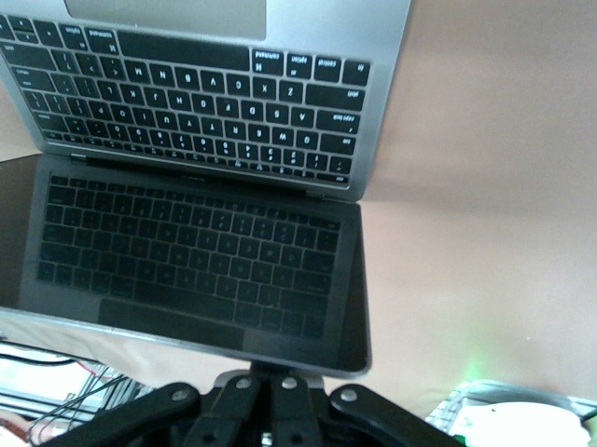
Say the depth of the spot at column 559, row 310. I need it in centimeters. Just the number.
37.8
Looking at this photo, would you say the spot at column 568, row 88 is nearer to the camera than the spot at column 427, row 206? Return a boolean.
true
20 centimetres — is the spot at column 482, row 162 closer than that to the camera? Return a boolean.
false
